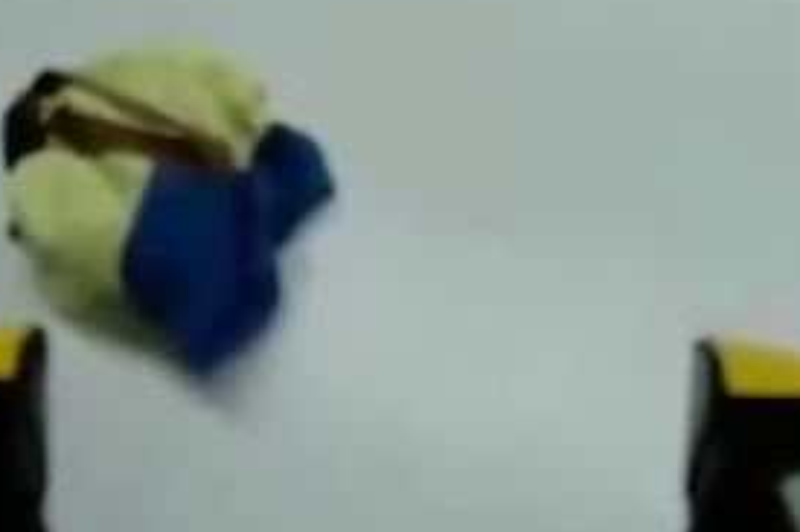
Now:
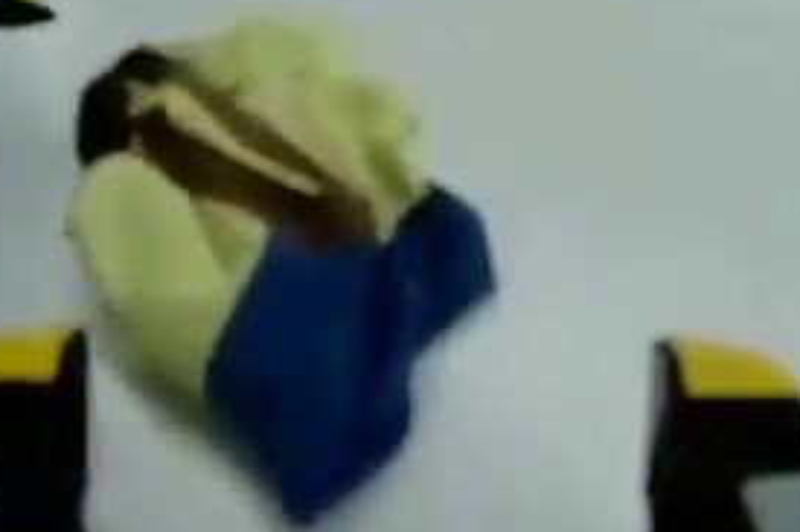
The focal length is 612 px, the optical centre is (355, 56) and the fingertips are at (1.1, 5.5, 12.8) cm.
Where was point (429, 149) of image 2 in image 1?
[278, 112]
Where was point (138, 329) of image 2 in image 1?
[64, 260]
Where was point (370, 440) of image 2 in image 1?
[248, 299]
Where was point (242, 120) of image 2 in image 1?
[127, 102]
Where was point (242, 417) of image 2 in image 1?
[151, 305]
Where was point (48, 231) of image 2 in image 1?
out of view
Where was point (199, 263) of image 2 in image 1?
[102, 197]
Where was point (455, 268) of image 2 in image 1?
[299, 179]
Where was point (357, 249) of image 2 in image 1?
[221, 174]
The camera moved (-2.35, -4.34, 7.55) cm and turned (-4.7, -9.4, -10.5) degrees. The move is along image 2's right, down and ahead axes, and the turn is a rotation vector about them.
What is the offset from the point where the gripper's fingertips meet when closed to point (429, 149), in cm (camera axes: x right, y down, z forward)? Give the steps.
Match in image 1: (278, 112)
Lens distortion: small
Without the rotation = (278, 112) rotated by (4.7, 9.4, 10.5) degrees = (374, 56)
Parallax in y = 56 - 149 = -93 px
Pixels from centre = 56 - 56 = 0 px
Depth = (focal length * move down - pixels from centre * move ahead) / parallax = (612 * (-4.34) - 0 * 7.55) / (-93) = (-2656.08 - 0) / (-93) = -2656.08 / (-93) = 28.6 cm
Right of the camera = (x - centre x) * depth / focal length = (429 - 355) * 28.6 / 612 = 3.5 cm
Down from the camera = (y - centre y) * depth / focal length = (149 - 56) * 28.6 / 612 = 4.3 cm
From the fingertips = (right, down, depth) - fingertips = (3.5, 4.3, 28.6) - (1.1, 5.5, 12.8) = (2.4, -1.2, 15.8) cm
Would closing now pinch that exact spot? no
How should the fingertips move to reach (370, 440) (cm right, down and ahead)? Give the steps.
Match in image 1: (248, 299)
Lens distortion: too large to triangulate
Depth: about 15.5 cm
Right of the camera: about 0.5 cm
Down from the camera: about 11.3 cm
From the fingertips = (right, down, depth) - fingertips = (0.5, 11.3, 15.5) - (1.1, 5.5, 12.8) = (-0.6, 5.8, 2.7) cm
Would closing now pinch that exact spot? no
